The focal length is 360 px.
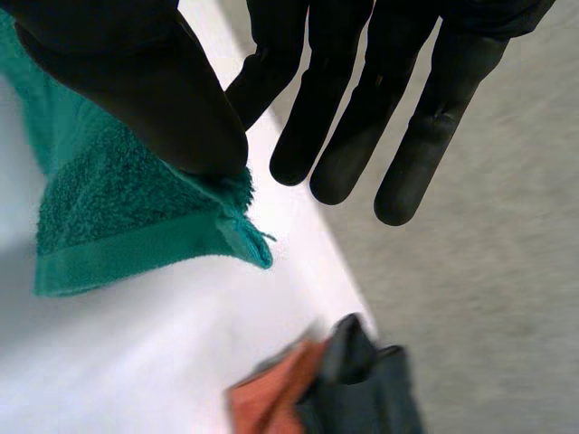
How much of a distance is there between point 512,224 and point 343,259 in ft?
1.06

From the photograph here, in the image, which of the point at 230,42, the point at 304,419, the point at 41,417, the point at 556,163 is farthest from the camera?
the point at 230,42

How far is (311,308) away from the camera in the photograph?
1.951 feet

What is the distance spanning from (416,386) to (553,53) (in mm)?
679

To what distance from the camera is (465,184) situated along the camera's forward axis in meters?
0.64

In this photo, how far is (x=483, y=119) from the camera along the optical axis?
1.957 ft

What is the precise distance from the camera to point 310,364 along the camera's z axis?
42.0 cm

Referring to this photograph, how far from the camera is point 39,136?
0.33 m

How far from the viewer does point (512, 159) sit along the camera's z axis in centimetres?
59.3

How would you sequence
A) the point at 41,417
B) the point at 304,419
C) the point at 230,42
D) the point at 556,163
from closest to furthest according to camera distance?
1. the point at 41,417
2. the point at 304,419
3. the point at 556,163
4. the point at 230,42

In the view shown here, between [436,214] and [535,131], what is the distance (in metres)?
0.20

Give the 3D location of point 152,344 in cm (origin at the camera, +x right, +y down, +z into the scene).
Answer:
(-13.0, 12.7, 34.4)

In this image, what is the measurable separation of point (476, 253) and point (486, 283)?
0.201 ft

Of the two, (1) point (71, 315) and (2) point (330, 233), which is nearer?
(1) point (71, 315)

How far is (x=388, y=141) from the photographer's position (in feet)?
2.21

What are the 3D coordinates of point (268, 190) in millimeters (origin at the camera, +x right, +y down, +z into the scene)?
(-32, -42, 627)

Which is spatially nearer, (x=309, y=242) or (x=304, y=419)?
(x=304, y=419)

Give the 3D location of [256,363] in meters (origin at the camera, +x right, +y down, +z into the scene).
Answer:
(-0.037, 0.186, 0.445)

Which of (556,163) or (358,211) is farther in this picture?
(358,211)

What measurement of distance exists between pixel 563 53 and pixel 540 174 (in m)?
0.18

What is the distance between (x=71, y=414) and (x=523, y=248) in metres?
0.68

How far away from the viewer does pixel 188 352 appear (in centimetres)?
37.2

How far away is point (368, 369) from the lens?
38.2 cm
